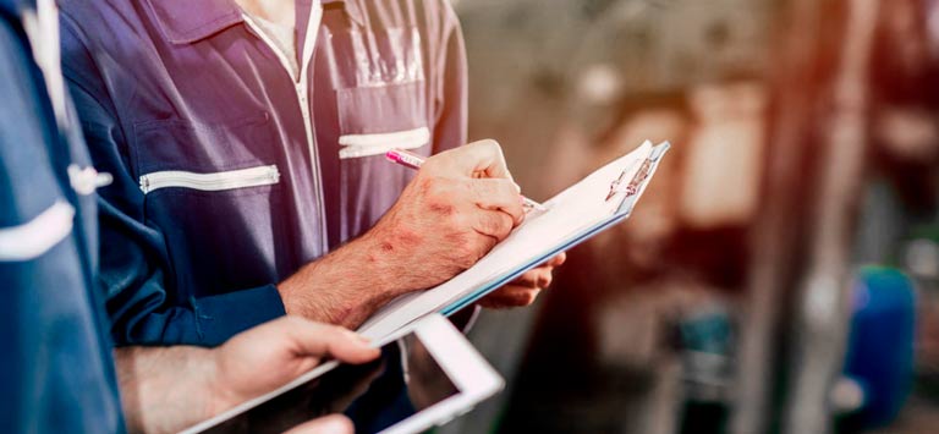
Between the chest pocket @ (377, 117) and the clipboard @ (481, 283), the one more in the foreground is the clipboard.
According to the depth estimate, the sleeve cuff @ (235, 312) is 874 mm from the camera.
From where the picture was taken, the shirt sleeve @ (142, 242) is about 839 mm away.
